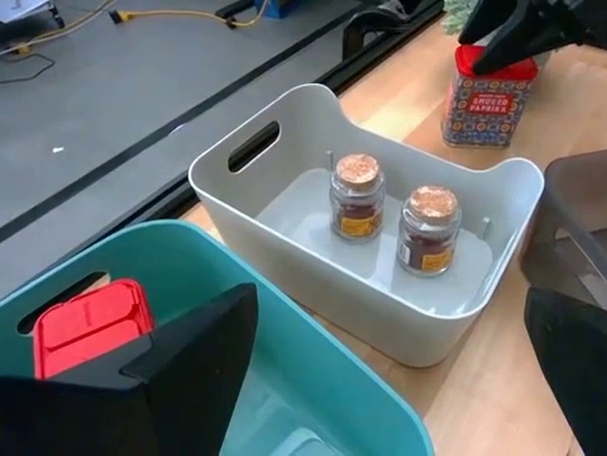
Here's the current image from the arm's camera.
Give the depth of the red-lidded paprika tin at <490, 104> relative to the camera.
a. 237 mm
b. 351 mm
b
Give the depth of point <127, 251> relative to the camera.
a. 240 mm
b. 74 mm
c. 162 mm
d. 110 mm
a
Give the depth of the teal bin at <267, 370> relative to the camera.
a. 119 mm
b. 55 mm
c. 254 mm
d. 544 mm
c
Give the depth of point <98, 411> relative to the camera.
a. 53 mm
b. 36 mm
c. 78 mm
a
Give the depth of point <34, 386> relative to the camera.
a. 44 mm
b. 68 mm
a
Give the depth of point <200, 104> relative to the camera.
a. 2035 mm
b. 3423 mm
a
